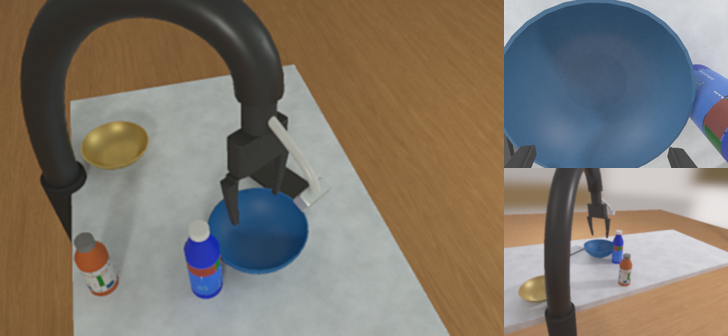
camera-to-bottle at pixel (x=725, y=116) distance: 15.4 centimetres
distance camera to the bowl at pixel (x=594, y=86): 22.5 centimetres
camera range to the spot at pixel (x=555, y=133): 21.9 centimetres
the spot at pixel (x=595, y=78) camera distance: 22.1 centimetres
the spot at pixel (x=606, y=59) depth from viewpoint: 21.4 centimetres
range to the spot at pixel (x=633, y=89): 23.2 centimetres
